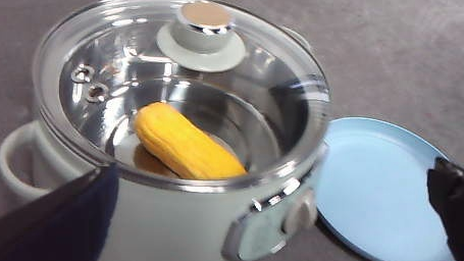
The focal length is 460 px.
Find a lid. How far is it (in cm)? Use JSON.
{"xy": [246, 83], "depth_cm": 48.1}
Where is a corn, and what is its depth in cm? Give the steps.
Location: (164, 132)
Opposite edges: (171, 168), (201, 131)
Size in pixels = √((201 − 171)² + (168 − 131)²) = 48 px
Real size ≈ 4.1 cm
Depth = focal length × real size / size in pixels = 460 × 4.1 / 48 = 39.3 cm
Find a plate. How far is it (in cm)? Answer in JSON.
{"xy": [371, 195], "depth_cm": 50.3}
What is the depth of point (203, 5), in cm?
37.0
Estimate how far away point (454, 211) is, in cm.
11.9
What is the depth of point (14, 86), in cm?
52.2
